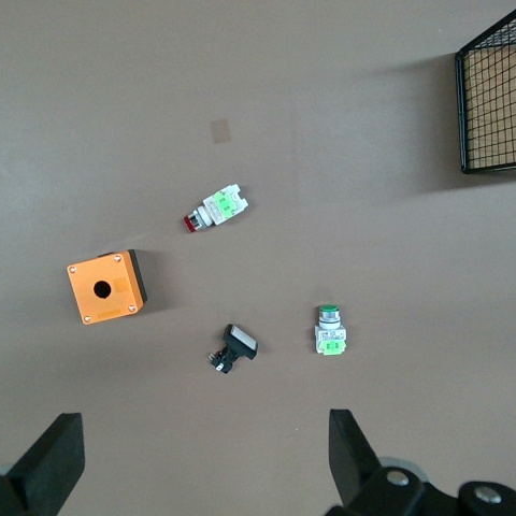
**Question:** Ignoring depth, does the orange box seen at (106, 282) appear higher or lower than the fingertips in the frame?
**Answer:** higher

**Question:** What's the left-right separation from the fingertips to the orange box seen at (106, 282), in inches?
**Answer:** left: 5.8 in

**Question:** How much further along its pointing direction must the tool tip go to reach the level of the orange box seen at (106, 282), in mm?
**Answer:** 349 mm

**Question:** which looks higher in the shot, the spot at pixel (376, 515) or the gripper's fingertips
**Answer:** the gripper's fingertips

